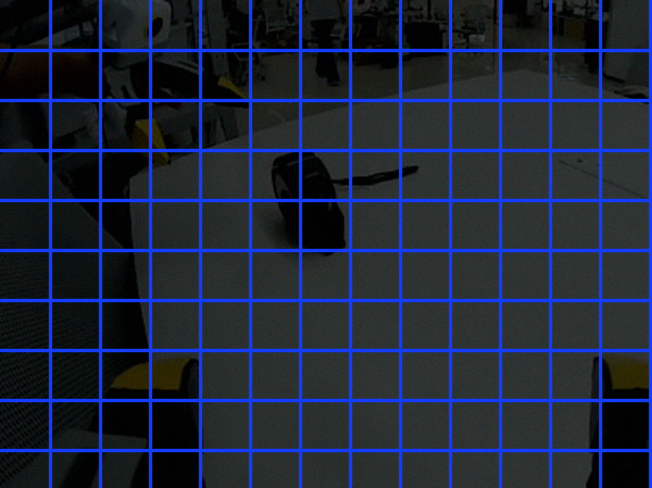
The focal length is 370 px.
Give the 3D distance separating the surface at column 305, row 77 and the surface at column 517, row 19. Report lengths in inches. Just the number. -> 147.3
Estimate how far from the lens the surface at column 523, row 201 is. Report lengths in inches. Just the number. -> 15.4
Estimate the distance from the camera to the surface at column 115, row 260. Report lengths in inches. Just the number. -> 15.3
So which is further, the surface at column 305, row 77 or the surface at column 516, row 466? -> surface at column 305, row 77
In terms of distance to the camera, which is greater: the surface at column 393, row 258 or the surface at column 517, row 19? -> surface at column 517, row 19
